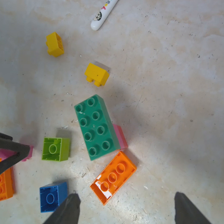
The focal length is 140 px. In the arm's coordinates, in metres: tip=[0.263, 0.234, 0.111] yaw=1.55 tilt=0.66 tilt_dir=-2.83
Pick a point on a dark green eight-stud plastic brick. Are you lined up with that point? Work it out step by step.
Dark green eight-stud plastic brick: at (97, 127)
Spot straight below the gripper: (145, 169)
Offset right in the picture ≈ -0.046 m
Offset up in the picture ≈ 0.049 m
Picture right, in the arm's axes = (cos(yaw), sin(yaw)) = (cos(1.55), sin(1.55)) = (0.021, 1.000)
Picture up, in the arm's axes = (-sin(yaw), cos(yaw)) = (-1.000, 0.021)
Move = offset right * picture right + offset up * picture up = -0.046 * (0.021, 1.000) + 0.049 * (-1.000, 0.021) = (-0.050, -0.045) m
Target = tip + move = (0.263, 0.234) + (-0.050, -0.045) = (0.213, 0.189) m
Length of the move = sqrt((-0.050)^2 + (-0.045)^2) = 0.067 m
Lined up (within 0.02 m)? 0.067 >= 0.02, so no
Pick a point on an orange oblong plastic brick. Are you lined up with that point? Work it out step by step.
Orange oblong plastic brick: at (113, 177)
Spot straight below the gripper: (145, 169)
Offset right in the picture ≈ -0.044 m
Offset up in the picture ≈ -0.011 m
Picture right, in the arm's axes = (cos(yaw), sin(yaw)) = (cos(1.55), sin(1.55)) = (0.021, 1.000)
Picture up, in the arm's axes = (-sin(yaw), cos(yaw)) = (-1.000, 0.021)
Move = offset right * picture right + offset up * picture up = -0.044 * (0.021, 1.000) + (-0.011) * (-1.000, 0.021) = (0.010, -0.044) m
Target = tip + move = (0.263, 0.234) + (0.010, -0.044) = (0.273, 0.190) m
Length of the move = sqrt(0.010^2 + (-0.044)^2) = 0.045 m
Lined up (within 0.02 m)? 0.045 >= 0.02, so no
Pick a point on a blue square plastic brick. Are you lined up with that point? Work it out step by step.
Blue square plastic brick: at (52, 196)
Spot straight below the gripper: (145, 169)
Offset right in the picture ≈ -0.127 m
Offset up in the picture ≈ -0.037 m
Picture right, in the arm's axes = (cos(yaw), sin(yaw)) = (cos(1.55), sin(1.55)) = (0.021, 1.000)
Picture up, in the arm's axes = (-sin(yaw), cos(yaw)) = (-1.000, 0.021)
Move = offset right * picture right + offset up * picture up = -0.127 * (0.021, 1.000) + (-0.037) * (-1.000, 0.021) = (0.034, -0.128) m
Target = tip + move = (0.263, 0.234) + (0.034, -0.128) = (0.297, 0.106) m
Length of the move = sqrt(0.034^2 + (-0.128)^2) = 0.132 m
Lined up (within 0.02 m)? 0.132 >= 0.02, so no
